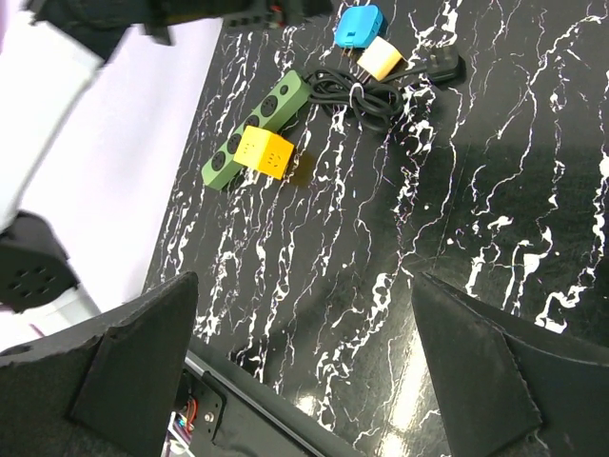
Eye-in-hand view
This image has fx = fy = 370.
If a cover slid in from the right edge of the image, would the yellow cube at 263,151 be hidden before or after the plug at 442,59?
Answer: after
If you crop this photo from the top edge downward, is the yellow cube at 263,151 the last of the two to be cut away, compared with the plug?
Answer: yes
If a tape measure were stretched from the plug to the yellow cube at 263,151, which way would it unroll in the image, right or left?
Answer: left
